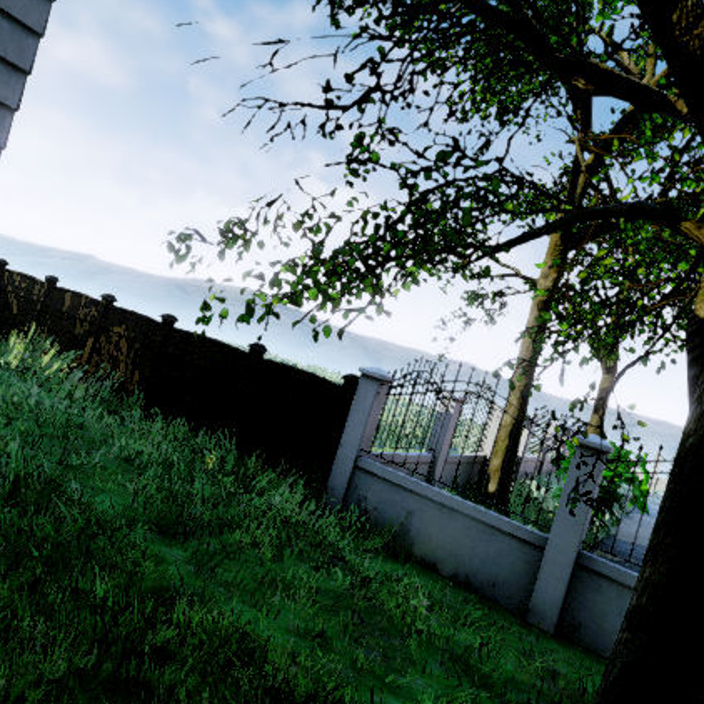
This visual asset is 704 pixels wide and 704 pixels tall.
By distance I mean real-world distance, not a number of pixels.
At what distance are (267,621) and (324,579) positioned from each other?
1.24 meters

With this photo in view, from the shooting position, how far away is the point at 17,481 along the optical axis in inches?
237

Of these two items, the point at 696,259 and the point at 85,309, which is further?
the point at 85,309

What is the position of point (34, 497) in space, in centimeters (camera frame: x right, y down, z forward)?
(-324, 149, 563)

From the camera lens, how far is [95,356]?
1229cm

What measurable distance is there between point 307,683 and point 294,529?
2.78m

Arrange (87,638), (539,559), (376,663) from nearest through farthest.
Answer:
1. (87,638)
2. (376,663)
3. (539,559)

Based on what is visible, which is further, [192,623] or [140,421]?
[140,421]

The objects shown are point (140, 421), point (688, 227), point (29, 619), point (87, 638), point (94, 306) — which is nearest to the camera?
point (688, 227)

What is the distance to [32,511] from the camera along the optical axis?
494 cm

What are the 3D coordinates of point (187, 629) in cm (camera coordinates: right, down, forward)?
(-125, 213, 420)

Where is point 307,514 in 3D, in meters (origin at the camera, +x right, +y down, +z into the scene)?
(-0.60, 2.25, 7.50)

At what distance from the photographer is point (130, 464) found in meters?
7.71

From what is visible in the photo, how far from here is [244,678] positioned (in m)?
3.60

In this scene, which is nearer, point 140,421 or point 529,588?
point 529,588

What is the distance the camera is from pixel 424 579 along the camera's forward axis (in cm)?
677

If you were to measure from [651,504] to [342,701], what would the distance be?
28000 mm

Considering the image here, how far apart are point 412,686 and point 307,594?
1.20 m

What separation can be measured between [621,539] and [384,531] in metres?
10.3

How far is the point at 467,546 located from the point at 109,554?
174 inches

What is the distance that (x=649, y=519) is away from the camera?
20.8 metres

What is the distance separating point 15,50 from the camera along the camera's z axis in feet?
10.8

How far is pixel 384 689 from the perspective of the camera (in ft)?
13.7
